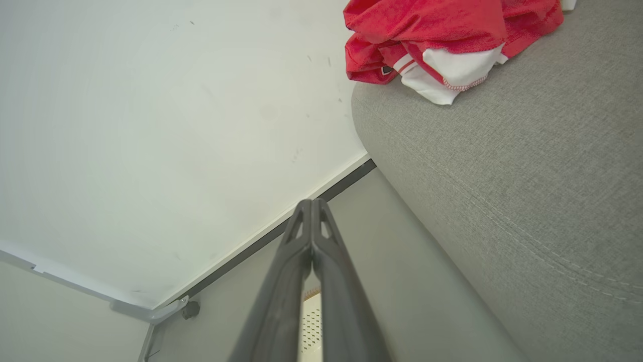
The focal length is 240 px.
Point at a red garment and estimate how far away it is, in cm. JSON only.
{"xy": [400, 26], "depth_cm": 22.5}
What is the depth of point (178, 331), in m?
0.894
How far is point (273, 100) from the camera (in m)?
0.589
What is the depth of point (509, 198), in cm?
18.3
